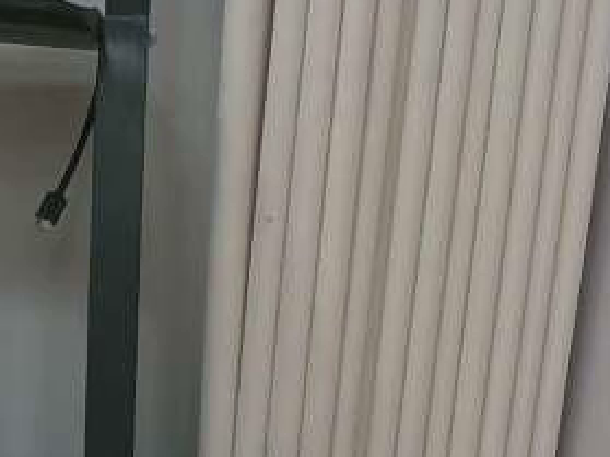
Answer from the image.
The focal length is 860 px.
In three-dimensional space, how far apart are point 171,123 and point 399,173? Answer: about 0.26 metres
need distance point 329,418 to point 346,101 Answer: about 0.31 metres
Need depth of point 407,276 from the camera. Answer: about 0.83 metres
Let me know the depth of point 364,320. Answer: about 0.83 metres
Distance of point 346,101 from the lens? Answer: about 0.80 metres
I'm checking: point 329,418 further than 1 metre from the camera? True or false? Answer: false
